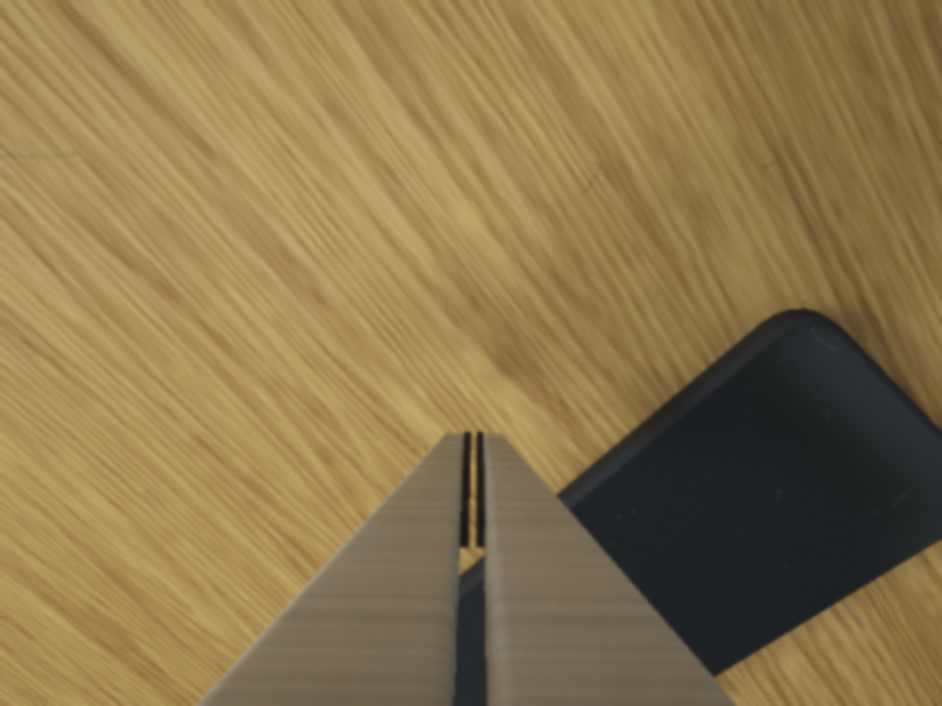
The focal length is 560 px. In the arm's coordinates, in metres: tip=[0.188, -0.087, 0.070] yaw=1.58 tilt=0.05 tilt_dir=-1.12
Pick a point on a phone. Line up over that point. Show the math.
Phone: at (753, 495)
Spot straight below the gripper: (479, 388)
Error right in the picture ≈ 0.069 m
Error up in the picture ≈ -0.023 m
Picture right, in the arm's axes = (cos(yaw), sin(yaw)) = (cos(1.58), sin(1.58)) = (-0.009, 1.000)
Picture up, in the arm's axes = (-sin(yaw), cos(yaw)) = (-1.000, -0.009)
Move = error right × picture right + error up × picture up = 0.069 × (-0.009, 1.000) + (-0.023) × (-1.000, -0.009) = (0.022, 0.069) m
New position = tip + move = (0.188, -0.087) + (0.022, 0.069) = (0.210, -0.018) m
Distance to move = √(0.022² + 0.069²) = 0.072 m
Lined up before the move (within 0.02 m)? 0.072 ≥ 0.02, so no
